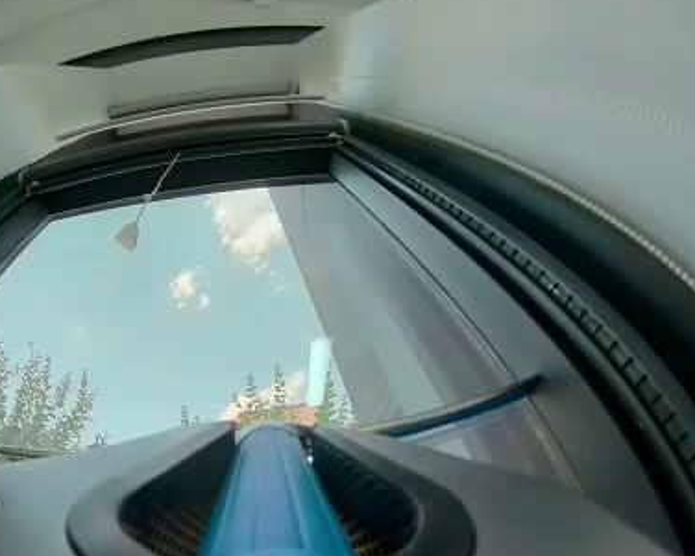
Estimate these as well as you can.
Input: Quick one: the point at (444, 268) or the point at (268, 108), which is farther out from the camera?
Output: The point at (268, 108)
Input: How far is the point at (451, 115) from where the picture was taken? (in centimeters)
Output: Approximately 35.7 centimetres
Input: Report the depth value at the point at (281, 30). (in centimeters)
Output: Approximately 98.9 centimetres
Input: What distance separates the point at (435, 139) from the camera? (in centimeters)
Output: Approximately 36.6 centimetres
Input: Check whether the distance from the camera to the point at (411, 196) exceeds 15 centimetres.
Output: Yes
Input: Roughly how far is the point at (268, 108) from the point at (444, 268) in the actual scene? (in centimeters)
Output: Approximately 111.6 centimetres
